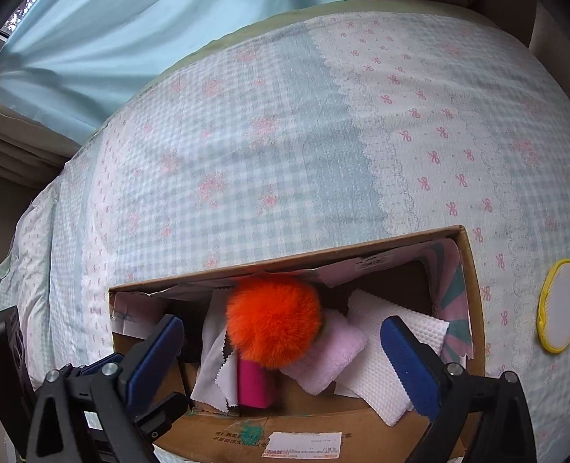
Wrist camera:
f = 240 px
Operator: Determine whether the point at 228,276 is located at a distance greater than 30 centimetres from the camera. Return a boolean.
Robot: false
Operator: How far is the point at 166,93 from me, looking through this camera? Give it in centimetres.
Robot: The depth is 41 centimetres.
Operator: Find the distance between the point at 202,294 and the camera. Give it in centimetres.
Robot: Maybe 22 centimetres.
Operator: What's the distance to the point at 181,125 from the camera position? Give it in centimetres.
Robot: It's 36 centimetres away.
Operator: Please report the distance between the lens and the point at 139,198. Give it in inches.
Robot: 14 inches, roughly.
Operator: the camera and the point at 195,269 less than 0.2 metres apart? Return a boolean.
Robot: false
